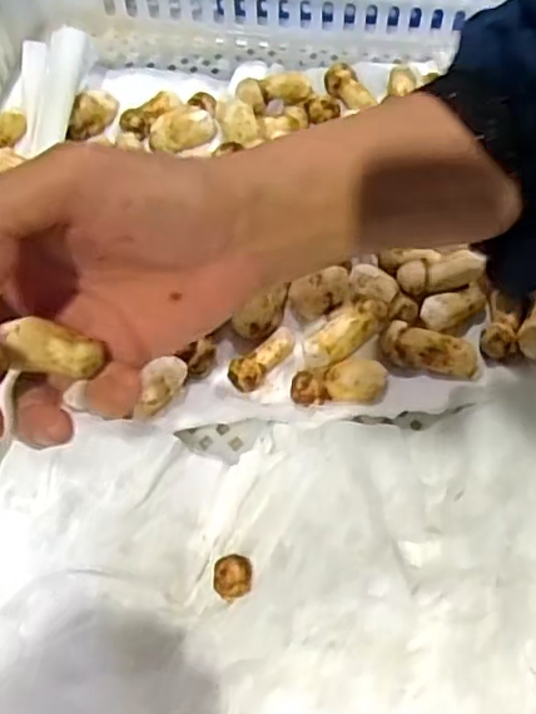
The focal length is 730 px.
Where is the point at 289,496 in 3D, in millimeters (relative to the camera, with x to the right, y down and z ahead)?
(11, 64, 344)

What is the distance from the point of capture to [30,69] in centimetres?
46.5

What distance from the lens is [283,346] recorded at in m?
0.38

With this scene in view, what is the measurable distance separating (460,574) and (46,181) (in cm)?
23.5

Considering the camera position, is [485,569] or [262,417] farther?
[262,417]

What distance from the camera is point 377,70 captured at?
0.49 m

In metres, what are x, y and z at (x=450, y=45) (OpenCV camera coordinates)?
(0.134, -0.229, 0.507)

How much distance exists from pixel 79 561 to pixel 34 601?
2.4 cm

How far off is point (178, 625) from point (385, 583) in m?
0.09

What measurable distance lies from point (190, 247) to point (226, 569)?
155 millimetres

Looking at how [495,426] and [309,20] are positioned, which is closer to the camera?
[495,426]

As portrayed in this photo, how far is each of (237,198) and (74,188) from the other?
54 mm

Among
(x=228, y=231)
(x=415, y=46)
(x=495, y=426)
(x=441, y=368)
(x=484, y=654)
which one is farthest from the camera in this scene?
(x=415, y=46)

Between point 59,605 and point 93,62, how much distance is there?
33.1 centimetres

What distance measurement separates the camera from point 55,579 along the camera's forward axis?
0.34m

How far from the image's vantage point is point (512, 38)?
0.825 ft

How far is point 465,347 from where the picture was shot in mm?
375

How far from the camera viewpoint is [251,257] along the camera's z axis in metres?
0.26

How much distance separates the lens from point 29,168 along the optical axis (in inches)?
8.84

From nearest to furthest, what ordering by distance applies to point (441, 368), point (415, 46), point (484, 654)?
1. point (484, 654)
2. point (441, 368)
3. point (415, 46)

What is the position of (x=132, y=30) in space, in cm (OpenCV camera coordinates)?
(-9.9, -23.7, 51.9)

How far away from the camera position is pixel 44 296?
27.3cm

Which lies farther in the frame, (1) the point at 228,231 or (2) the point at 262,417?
(2) the point at 262,417
